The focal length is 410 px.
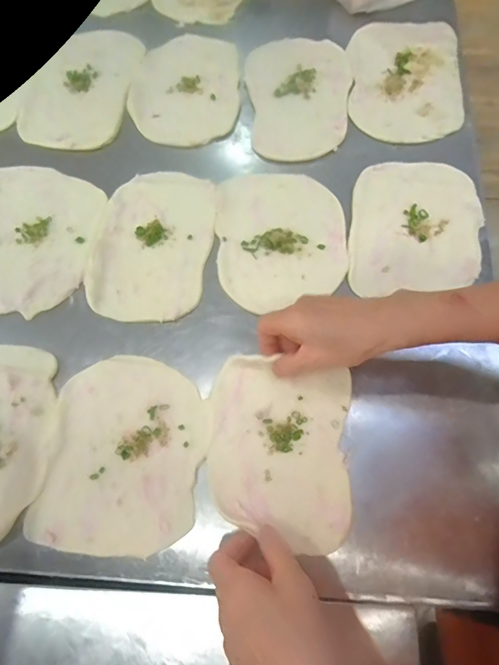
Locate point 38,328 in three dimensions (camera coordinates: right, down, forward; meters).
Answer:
(-0.214, -0.005, 0.414)

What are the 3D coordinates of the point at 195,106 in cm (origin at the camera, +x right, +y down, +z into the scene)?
(-6.5, -27.2, 49.1)

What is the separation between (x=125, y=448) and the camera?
36.0 cm

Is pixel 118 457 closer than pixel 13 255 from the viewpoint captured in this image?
Yes

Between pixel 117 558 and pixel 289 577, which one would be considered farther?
pixel 117 558

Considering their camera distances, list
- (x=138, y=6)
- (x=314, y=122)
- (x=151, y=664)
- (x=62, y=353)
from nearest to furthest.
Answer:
(x=151, y=664)
(x=62, y=353)
(x=314, y=122)
(x=138, y=6)

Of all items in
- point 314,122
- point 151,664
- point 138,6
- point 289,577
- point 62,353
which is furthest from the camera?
point 138,6

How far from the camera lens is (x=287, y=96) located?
1.617 ft

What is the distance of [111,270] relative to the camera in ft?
1.388

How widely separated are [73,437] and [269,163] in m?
0.356

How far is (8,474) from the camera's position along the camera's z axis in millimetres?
359

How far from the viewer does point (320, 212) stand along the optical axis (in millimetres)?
434

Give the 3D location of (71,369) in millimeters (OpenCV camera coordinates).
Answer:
(-171, 36, 394)

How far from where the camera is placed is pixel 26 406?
14.95 inches

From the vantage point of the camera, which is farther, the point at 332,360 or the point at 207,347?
the point at 207,347

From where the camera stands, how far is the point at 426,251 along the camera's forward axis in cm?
41.9

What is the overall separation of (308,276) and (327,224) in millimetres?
65

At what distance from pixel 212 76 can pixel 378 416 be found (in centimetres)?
45.3

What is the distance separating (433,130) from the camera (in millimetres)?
484

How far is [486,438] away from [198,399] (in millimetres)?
255

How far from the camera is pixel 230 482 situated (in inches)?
13.70

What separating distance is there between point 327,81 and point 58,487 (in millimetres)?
541

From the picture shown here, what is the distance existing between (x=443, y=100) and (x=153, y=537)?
55.7cm
